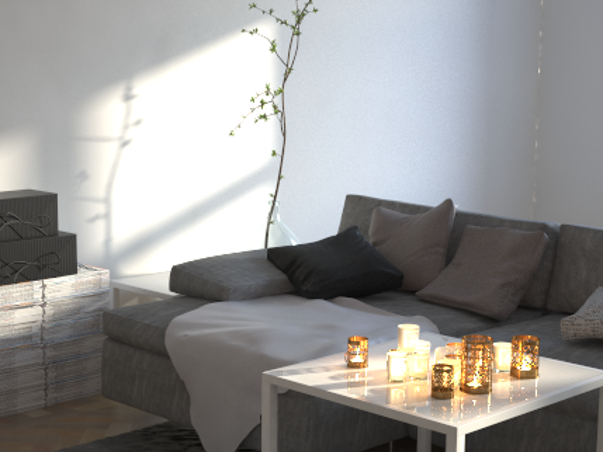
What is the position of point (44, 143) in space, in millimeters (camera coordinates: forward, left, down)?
(4954, 1026, -328)

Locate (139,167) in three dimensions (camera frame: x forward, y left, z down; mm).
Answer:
(5309, 690, -249)

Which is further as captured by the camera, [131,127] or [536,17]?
[536,17]

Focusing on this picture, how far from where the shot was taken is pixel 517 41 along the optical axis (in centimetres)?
715

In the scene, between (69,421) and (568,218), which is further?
(568,218)

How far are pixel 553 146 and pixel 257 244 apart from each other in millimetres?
2570

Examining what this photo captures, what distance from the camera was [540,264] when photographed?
4683 millimetres

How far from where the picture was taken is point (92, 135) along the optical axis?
16.8 ft

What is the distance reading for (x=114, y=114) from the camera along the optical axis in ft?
17.0

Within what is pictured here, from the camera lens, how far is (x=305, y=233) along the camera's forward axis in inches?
239

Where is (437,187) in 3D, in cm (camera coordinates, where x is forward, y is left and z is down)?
(678, -74, -21)

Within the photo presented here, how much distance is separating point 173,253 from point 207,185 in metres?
0.35

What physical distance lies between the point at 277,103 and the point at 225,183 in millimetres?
480

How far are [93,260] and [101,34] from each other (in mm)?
935

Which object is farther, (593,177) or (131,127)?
(593,177)

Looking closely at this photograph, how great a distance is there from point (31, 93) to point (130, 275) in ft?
3.02

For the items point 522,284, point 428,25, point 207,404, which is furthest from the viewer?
point 428,25

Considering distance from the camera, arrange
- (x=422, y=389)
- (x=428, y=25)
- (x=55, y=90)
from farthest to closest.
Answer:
(x=428, y=25), (x=55, y=90), (x=422, y=389)

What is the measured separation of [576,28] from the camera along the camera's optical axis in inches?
280

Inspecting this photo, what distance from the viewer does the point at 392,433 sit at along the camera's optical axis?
414cm

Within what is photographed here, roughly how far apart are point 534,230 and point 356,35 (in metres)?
1.88

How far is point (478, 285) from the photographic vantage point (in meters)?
4.62

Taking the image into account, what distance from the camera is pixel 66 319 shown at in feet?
15.8
